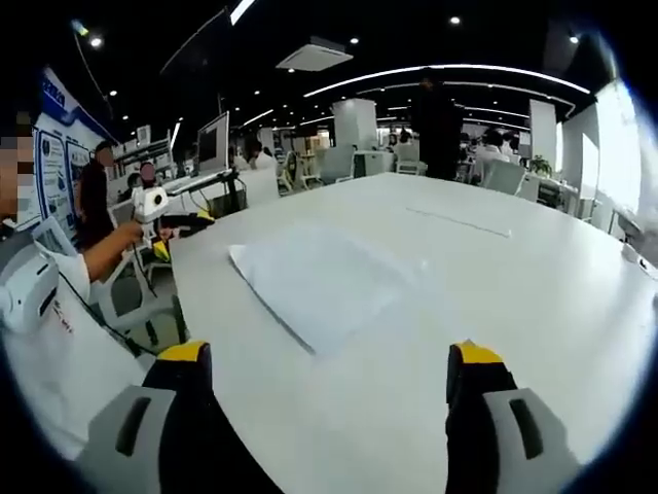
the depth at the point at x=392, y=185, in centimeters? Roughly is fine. The point at x=392, y=185 sits about 86 centimeters away.
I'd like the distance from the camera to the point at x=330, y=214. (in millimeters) Somewhere near 572 millimeters.
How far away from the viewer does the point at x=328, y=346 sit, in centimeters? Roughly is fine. It's about 20 centimeters away.
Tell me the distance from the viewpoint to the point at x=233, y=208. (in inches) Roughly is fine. The camera is 39 inches from the point at x=233, y=208.
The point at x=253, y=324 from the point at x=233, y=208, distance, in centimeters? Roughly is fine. Close to 89 centimeters.
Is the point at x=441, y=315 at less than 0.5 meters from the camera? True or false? true
